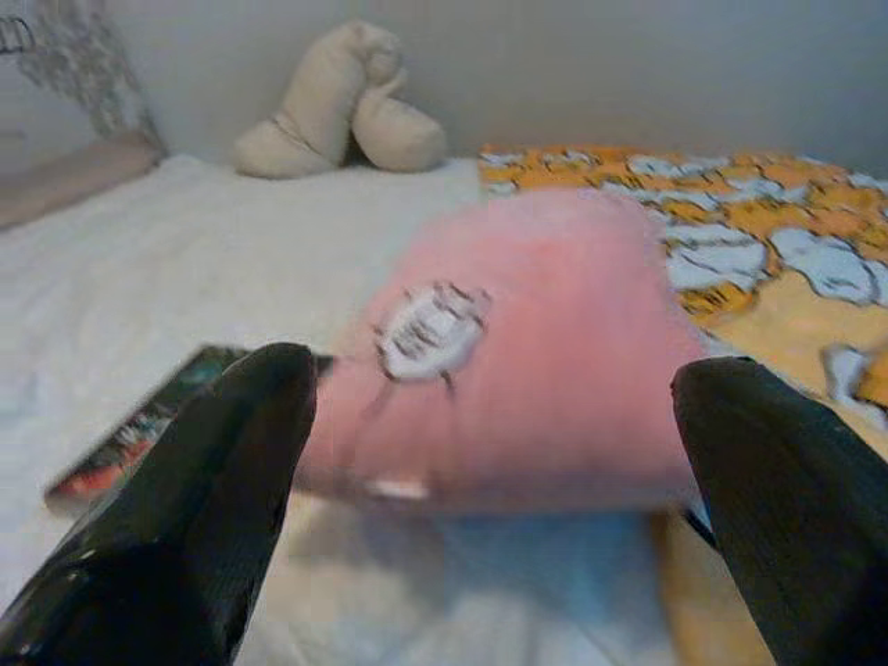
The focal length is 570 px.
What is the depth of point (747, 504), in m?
0.080
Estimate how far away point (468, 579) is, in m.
0.344
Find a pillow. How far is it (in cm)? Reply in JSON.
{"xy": [504, 373], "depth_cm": 28.3}
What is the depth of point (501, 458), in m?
0.272
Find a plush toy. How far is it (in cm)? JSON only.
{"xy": [350, 77], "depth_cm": 119.2}
